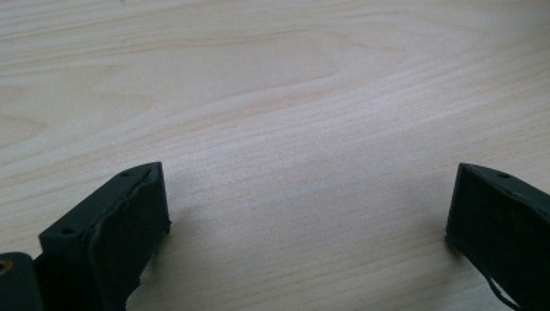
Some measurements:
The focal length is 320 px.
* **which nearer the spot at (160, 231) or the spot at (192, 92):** spot at (160, 231)
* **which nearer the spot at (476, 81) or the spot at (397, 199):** spot at (397, 199)
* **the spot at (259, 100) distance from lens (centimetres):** 12.6
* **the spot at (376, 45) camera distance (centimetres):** 13.8
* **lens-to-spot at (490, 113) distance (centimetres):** 12.2
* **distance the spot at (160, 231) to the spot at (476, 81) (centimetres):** 13.1
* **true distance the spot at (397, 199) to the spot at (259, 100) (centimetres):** 6.3
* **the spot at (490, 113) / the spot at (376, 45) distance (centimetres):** 5.3
